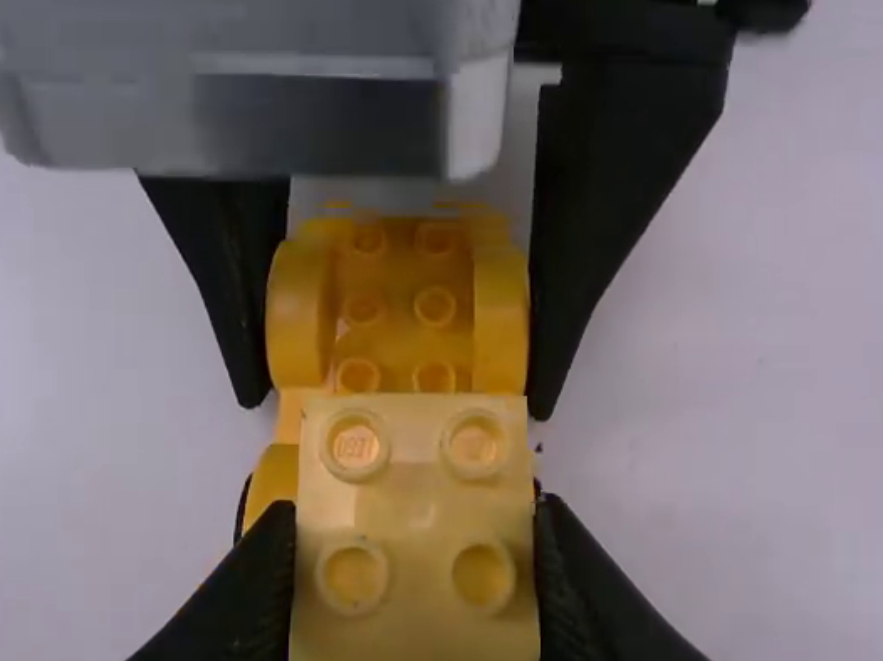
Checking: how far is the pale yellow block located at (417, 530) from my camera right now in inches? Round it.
4
